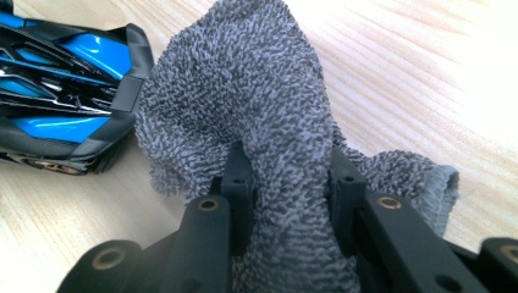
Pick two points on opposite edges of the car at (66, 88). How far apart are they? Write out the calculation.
True size ≈ 6.7 cm
Endpoints: (51, 170), (78, 26)
Apparent size = sqrt((78 - 51)^2 + (170 - 26)^2) = 147 px
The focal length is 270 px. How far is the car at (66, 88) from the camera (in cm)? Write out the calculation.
Depth = focal length * true size / apparent size = 270 * 6.7 / 147 = 12.3 cm
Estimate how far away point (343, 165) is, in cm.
8.1
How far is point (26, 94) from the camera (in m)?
0.111
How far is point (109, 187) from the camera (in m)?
0.125
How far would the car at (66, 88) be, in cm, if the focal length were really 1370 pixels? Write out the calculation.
Depth = focal length * true size / apparent size = 1370 * 6.7 / 147 = 62.4 cm
